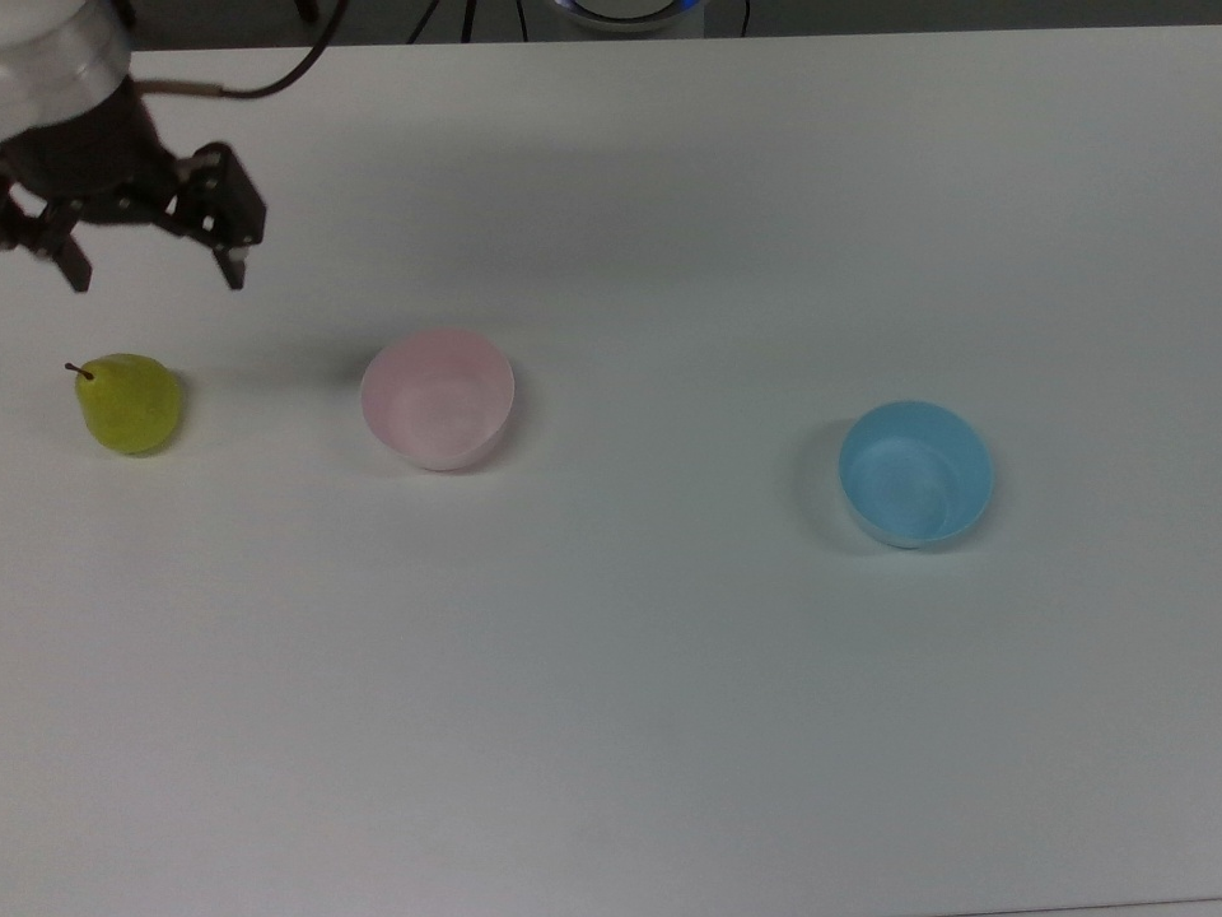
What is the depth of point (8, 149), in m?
0.560
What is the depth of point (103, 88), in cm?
54.3
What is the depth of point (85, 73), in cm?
53.0
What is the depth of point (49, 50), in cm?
50.8
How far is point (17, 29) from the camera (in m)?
0.494
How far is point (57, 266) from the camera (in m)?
0.678
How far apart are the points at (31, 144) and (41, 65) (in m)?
0.057
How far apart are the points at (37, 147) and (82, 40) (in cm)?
6.8
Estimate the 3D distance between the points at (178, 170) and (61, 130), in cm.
7.4
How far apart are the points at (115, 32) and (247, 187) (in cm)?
12.0
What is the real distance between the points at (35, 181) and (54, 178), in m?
0.014
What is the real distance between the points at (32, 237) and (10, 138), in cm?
11.7
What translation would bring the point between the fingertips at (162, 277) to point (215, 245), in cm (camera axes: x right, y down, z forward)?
5.1, -1.2, -4.0
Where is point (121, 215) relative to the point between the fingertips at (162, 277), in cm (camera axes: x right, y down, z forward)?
0.9, -2.4, -6.5
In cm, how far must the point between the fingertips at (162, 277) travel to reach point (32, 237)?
7.3
